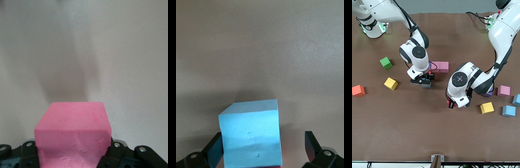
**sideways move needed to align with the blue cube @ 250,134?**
Left by 1.2 centimeters

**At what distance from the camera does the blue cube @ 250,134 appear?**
13.3 centimeters

